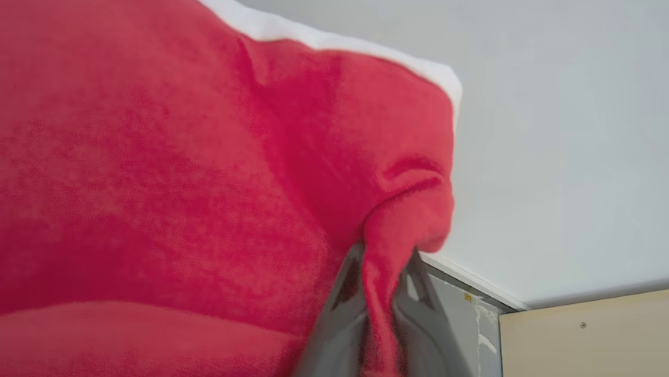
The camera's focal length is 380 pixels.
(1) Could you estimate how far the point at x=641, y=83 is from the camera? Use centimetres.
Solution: 33.7 centimetres.
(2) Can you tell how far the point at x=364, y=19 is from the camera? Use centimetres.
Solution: 35.8 centimetres.
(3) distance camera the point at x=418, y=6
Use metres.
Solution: 0.338 metres.
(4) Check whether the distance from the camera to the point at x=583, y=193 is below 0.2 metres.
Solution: No.
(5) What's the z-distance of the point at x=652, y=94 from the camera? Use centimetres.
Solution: 34.1 centimetres.
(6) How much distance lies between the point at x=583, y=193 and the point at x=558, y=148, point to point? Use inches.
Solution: 3.8 inches.
